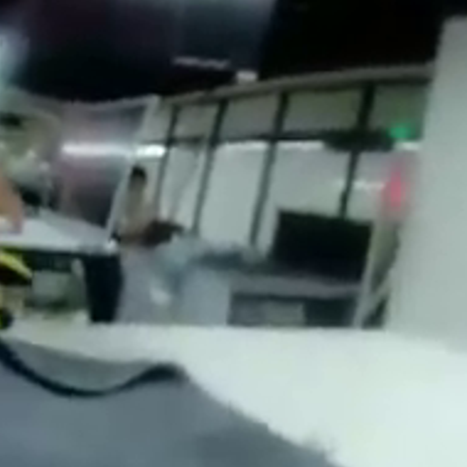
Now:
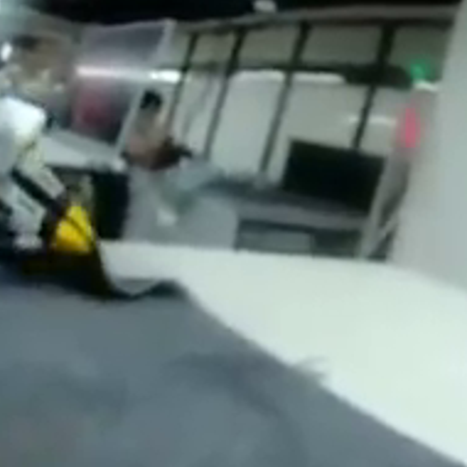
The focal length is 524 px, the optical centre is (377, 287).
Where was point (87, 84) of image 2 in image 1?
[73, 162]
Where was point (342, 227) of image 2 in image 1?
[335, 295]
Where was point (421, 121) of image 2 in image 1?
[406, 182]
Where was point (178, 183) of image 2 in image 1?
[169, 260]
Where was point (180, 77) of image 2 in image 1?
[165, 151]
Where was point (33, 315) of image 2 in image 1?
[29, 401]
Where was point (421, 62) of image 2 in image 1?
[402, 122]
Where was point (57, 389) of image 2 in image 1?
out of view
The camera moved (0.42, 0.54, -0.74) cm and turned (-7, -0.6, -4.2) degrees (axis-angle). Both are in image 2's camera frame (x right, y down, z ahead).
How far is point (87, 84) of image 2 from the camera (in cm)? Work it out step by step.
Same point in image 1: (73, 162)
Lens distortion: too large to triangulate
Depth by eye ≈ 83.3 cm
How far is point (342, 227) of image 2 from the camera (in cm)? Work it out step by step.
Same point in image 1: (335, 295)
Lens distortion: small
Corrected for the turn = (335, 295) rotated by (7, 0.6, 4.2) degrees = (342, 228)
Disparity in y = 228 - 227 = 1 px, too small to triangulate
Depth by eye ≈ 309.7 cm
